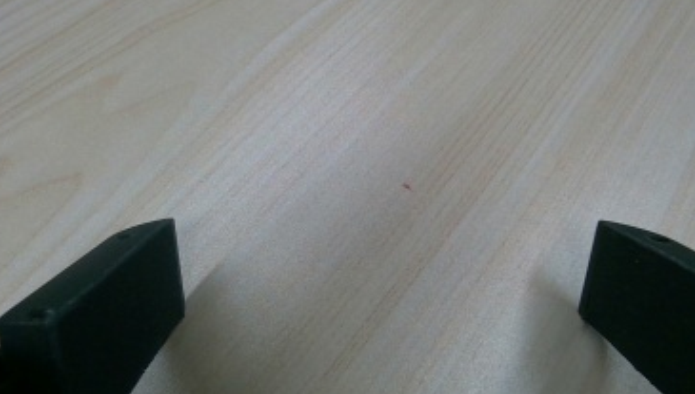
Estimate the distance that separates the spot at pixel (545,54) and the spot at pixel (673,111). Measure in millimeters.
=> 41 millimeters.
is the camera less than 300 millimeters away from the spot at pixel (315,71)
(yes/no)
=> Yes.
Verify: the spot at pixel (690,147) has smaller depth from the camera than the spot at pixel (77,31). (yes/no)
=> Yes.
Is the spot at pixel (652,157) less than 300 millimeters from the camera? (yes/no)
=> Yes.
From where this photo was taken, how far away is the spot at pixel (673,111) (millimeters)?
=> 125 millimeters.
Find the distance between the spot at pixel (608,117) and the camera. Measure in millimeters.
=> 124 millimeters.
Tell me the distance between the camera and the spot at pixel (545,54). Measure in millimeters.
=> 136 millimeters.
